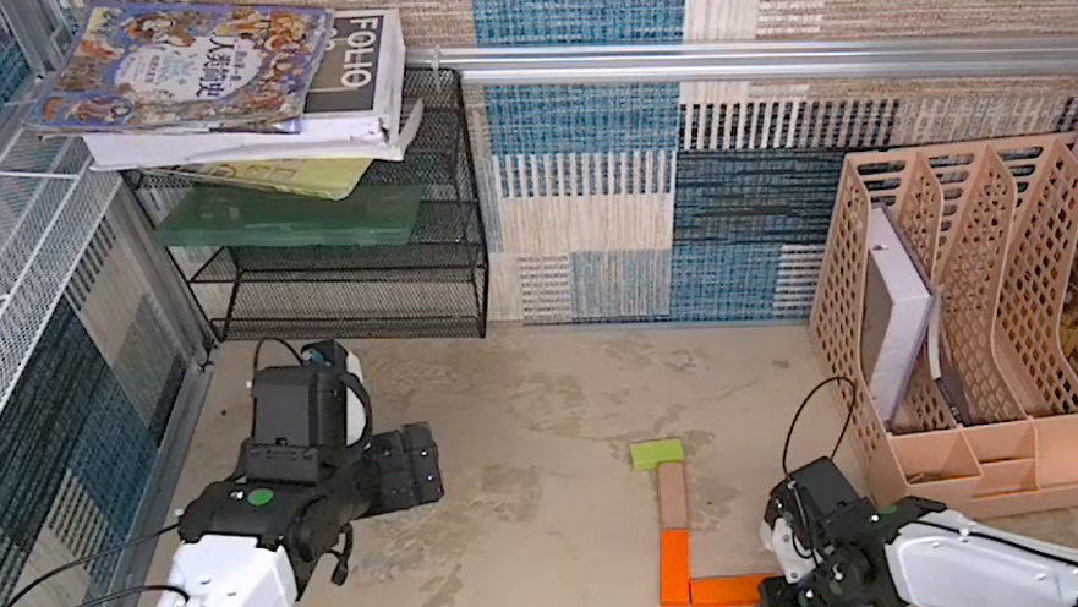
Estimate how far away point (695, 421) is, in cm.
114.2
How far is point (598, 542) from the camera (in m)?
1.023
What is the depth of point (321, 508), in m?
0.605
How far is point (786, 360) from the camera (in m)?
1.193
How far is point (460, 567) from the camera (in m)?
1.011
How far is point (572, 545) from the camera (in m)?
1.023
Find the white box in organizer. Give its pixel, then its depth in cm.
(896, 299), 96.0 cm
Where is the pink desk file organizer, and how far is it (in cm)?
(956, 368), 115.0 cm
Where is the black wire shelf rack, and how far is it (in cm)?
(252, 294), 121.0 cm
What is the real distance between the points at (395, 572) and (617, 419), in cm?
32.4
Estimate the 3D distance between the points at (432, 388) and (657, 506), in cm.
33.3
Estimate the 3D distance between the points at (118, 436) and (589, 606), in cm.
58.8
